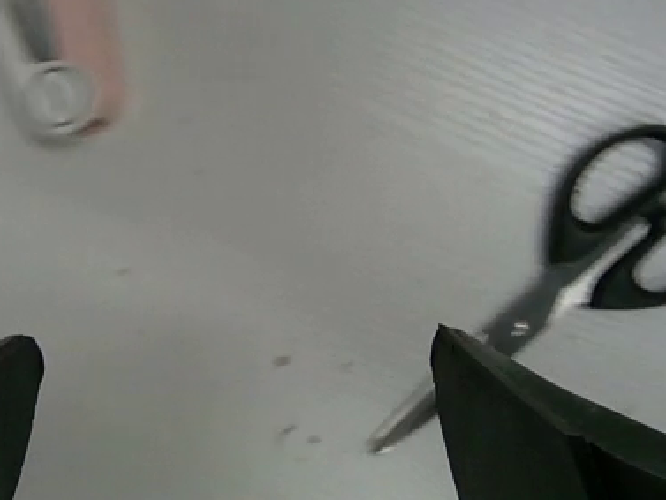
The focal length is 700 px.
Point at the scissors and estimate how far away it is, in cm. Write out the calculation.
Position in the image: (592, 257)
Opposite edges: (575, 160), (623, 308)
Apparent span = sqrt((623 - 575)^2 + (308 - 160)^2) = 156 px
Real span: about 5.6 cm
Depth = focal length * real span / apparent span = 700 * 5.6 / 156 = 25.1 cm
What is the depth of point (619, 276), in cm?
25.0
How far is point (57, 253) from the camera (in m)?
0.273
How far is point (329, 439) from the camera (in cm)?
26.8
